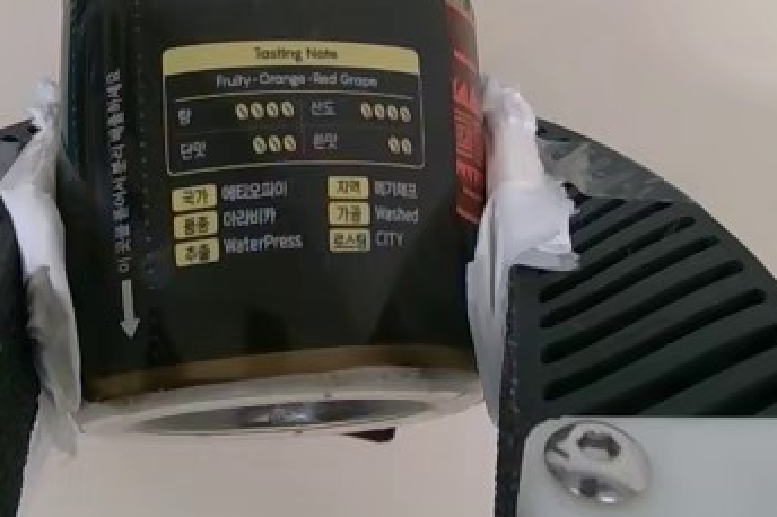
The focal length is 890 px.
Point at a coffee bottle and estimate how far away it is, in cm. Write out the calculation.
Position in the image: (269, 10)
Endpoints: (64, 18), (470, 18)
Span in the image = 470 - 64 = 406 px
Real span ≈ 5.0 cm
Distance from the camera = focal length × real span / span in the image = 890 × 5.0 / 406 = 11.0 cm
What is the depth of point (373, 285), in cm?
9.5
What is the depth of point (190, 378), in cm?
9.1
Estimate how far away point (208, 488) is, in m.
0.20
